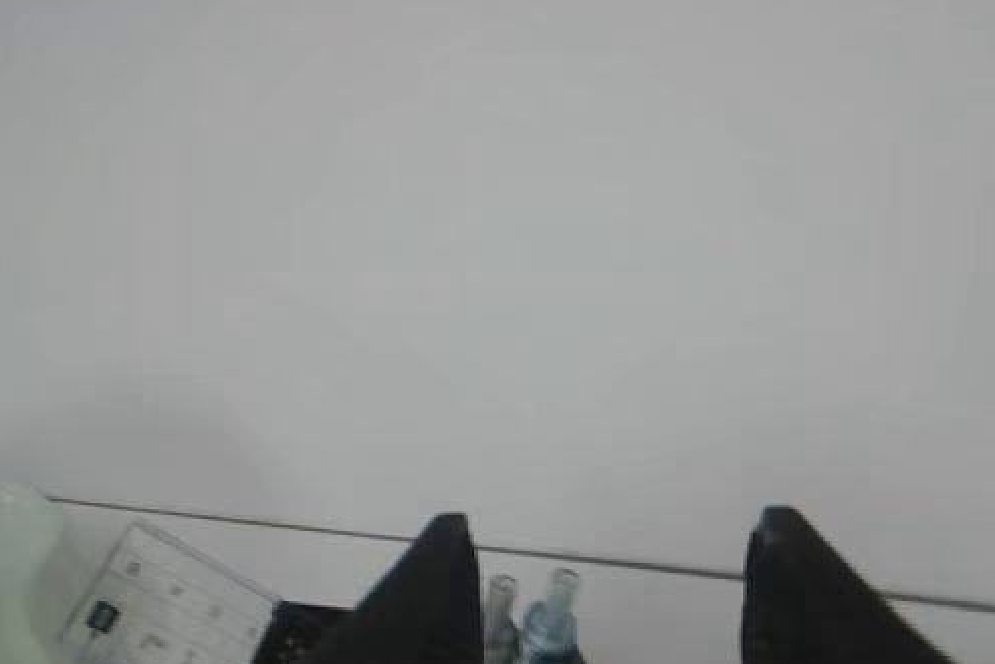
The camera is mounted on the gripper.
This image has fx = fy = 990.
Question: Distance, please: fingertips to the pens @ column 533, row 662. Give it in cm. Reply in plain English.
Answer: Estimated at 9.1 centimetres.

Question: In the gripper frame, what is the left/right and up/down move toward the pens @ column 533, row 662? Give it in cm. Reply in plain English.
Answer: It's 1.4 centimetres to the left and 7.1 centimetres down in the gripper's frame.

